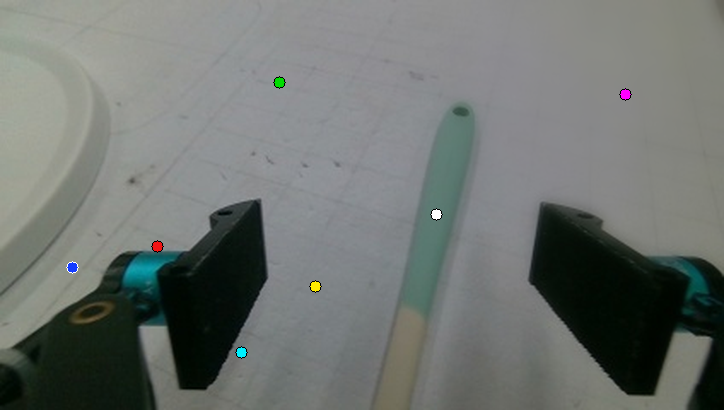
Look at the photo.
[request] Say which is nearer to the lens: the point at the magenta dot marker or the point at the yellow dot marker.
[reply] The point at the yellow dot marker
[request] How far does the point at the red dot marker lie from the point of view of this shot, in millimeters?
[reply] 139 millimetres
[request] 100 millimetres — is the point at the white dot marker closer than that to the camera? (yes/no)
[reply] No
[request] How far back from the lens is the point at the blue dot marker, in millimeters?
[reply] 135 millimetres
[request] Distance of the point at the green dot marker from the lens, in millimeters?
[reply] 201 millimetres
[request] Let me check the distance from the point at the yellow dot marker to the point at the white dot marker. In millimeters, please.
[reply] 54 millimetres
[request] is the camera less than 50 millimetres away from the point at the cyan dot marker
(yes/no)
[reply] No
